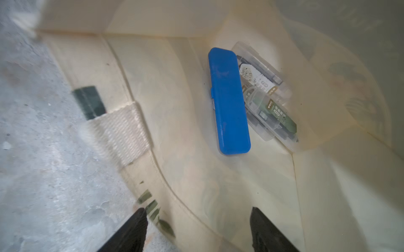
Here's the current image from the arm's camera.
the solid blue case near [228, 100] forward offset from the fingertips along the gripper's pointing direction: 0.15 m
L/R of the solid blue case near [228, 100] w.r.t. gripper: right
